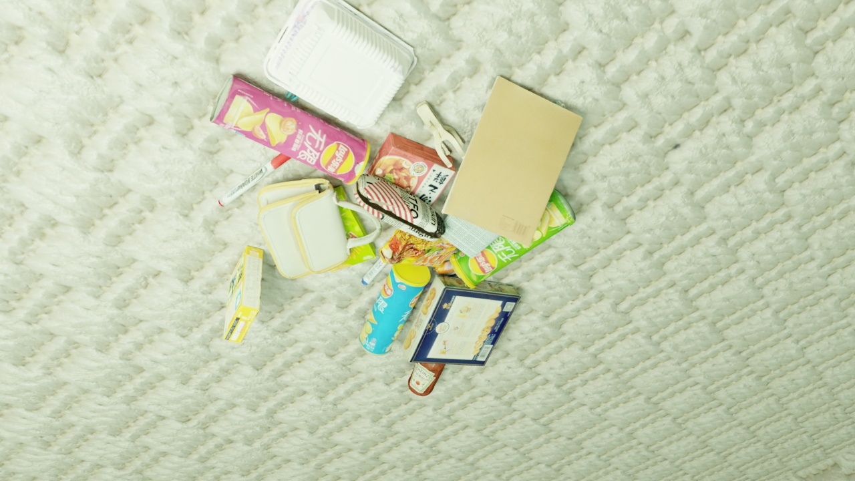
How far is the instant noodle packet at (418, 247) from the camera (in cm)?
104.2
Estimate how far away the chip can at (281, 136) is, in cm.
84.9
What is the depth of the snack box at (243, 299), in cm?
100.2
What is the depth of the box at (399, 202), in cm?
91.7
